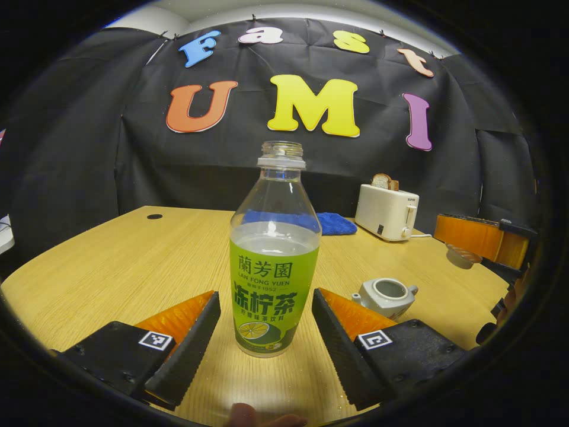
The desk at <123, 261> is at a depth of 24 centimetres.
The camera sees the spot at pixel <137, 147> at a depth of 57 centimetres.
As the crow flies, the spot at pixel <141, 178> to the spot at pixel <384, 250> is 91 centimetres.
The spot at pixel <237, 295> sits 11 centimetres from the camera.
Along the camera's viewing axis, the spot at pixel <384, 250> is 43 centimetres out.
The real-world distance between the desk at <123, 261> and the spot at pixel <332, 127> is approximately 75 centimetres.
distance from the spot at pixel <402, 317> to the spot at pixel <237, 295> is roughly 23 centimetres
The picture puts the spot at pixel <141, 178> at a depth of 61 centimetres.
